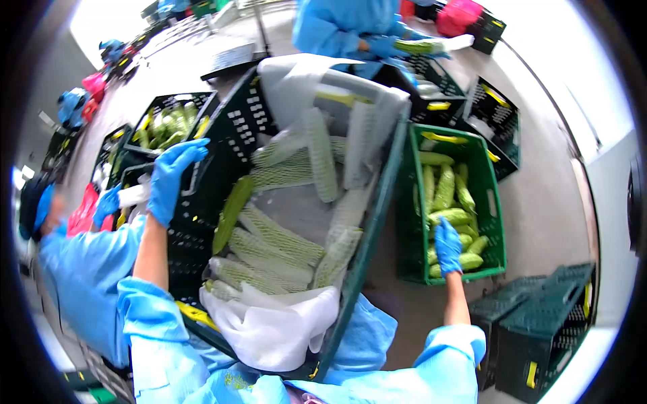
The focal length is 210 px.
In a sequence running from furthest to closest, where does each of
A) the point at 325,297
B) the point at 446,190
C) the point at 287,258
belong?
the point at 446,190 → the point at 287,258 → the point at 325,297

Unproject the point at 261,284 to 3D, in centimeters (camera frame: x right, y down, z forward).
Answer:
(-17.1, 20.3, 48.4)

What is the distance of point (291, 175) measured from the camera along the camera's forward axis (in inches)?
24.07

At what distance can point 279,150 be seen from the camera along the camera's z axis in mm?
567

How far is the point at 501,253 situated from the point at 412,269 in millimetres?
395

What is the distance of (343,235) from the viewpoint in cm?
50.9

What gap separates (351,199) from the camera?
592 mm

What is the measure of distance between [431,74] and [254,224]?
128.1 cm

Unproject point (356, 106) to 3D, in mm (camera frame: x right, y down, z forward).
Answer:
(66, -228, 444)

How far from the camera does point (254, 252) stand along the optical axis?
52.9cm

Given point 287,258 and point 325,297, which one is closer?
point 325,297

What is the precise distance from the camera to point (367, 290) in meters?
0.967

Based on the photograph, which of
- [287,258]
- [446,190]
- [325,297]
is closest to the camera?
[325,297]

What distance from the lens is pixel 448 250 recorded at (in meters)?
0.469

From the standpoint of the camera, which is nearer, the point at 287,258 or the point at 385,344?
the point at 385,344

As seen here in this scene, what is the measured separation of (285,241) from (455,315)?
0.485 metres

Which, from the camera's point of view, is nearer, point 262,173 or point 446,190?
point 262,173

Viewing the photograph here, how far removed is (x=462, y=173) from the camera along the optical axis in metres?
0.834

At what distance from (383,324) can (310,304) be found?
0.187 m

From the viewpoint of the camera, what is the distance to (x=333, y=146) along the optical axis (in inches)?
22.09

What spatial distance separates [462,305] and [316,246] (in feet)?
1.364

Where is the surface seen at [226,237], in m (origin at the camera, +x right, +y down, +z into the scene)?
(-0.283, 0.091, 0.525)

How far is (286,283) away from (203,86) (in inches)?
64.72
